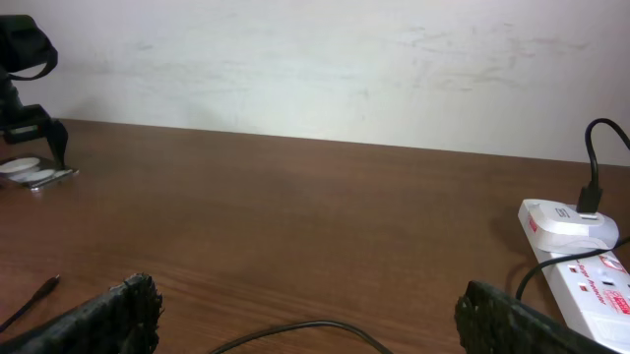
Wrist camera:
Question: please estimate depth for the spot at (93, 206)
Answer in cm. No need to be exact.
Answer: The camera is 45 centimeters from the spot at (93, 206).

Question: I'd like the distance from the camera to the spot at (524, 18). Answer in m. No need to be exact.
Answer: Looks like 0.47 meters.

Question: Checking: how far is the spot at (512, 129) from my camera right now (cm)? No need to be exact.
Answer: Looks like 55 centimeters.

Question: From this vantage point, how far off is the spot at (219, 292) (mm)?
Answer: Roughly 311 millimeters from the viewpoint.

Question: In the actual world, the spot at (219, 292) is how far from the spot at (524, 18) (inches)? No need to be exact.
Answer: Around 22 inches.

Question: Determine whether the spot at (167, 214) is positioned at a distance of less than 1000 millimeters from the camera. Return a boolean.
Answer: true

